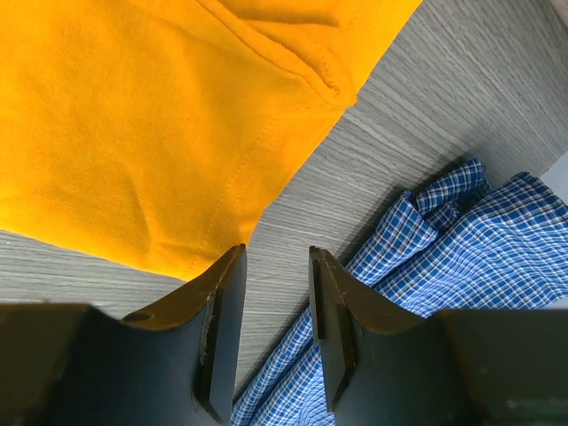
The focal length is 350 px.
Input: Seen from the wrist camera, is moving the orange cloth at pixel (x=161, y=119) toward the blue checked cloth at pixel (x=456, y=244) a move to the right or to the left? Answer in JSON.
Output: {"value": "right"}
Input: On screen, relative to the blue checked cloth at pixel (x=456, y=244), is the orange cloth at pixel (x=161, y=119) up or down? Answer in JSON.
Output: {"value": "up"}
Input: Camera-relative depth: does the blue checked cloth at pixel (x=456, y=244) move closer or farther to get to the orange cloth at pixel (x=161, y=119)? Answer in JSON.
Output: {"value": "closer"}
